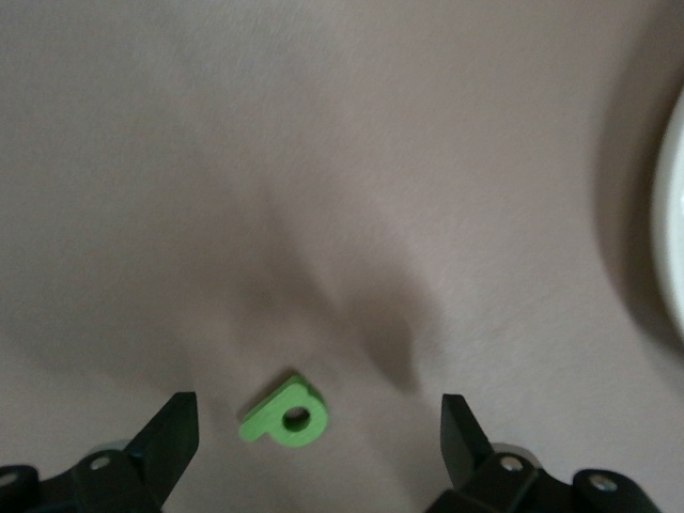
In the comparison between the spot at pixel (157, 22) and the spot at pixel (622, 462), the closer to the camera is the spot at pixel (157, 22).
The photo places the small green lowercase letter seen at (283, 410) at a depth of 0.158 m.
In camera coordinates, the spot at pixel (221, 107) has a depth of 0.143 m.
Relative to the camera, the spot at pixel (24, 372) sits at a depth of 0.156 m.
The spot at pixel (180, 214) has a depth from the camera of 0.149 m.
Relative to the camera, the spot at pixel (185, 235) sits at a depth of 0.151 m.
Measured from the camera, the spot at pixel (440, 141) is 0.150 m away.
